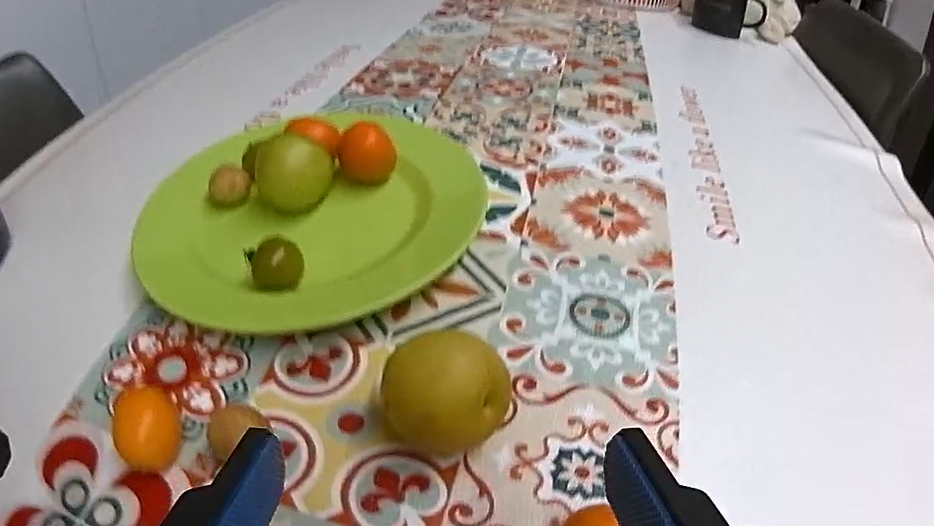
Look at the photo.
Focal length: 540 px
**Pushing the yellow pear seen at [446, 391] over toward the orange fruit seen at [145, 428]: right or left, camera view?**
left

**Sweeping a sheet leftward across the whole view, which ends up covered first: the yellow pear seen at [446, 391] or the orange fruit seen at [145, 428]?**
the yellow pear

